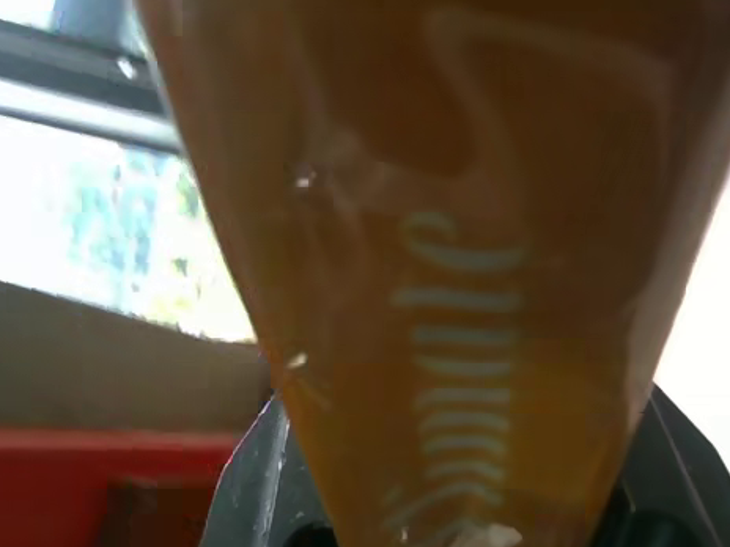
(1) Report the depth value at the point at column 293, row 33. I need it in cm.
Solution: 4.7 centimetres
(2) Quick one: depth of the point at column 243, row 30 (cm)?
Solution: 4.8 centimetres
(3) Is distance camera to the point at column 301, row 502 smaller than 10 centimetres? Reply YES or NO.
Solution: YES
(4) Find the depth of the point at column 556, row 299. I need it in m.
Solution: 0.057 metres
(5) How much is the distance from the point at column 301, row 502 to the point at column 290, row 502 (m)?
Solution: 0.001 metres
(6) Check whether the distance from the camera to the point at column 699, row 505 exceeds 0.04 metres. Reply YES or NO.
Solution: YES
